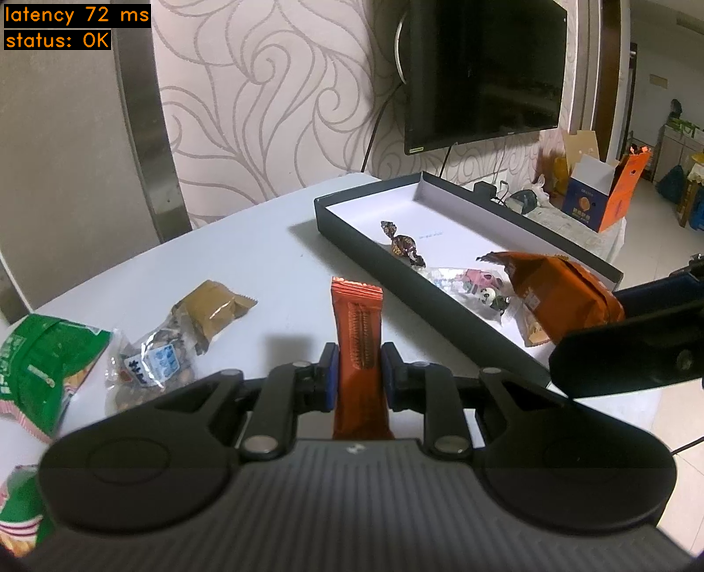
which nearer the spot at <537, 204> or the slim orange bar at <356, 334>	The slim orange bar at <356, 334>
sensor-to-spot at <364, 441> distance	6 cm
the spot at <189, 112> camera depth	44 cm
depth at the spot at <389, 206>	43 cm
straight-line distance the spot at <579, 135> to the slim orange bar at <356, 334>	157 cm
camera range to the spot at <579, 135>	115 cm
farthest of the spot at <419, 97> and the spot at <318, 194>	The spot at <419, 97>
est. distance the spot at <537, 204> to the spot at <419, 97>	92 cm
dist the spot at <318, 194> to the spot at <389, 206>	12 cm
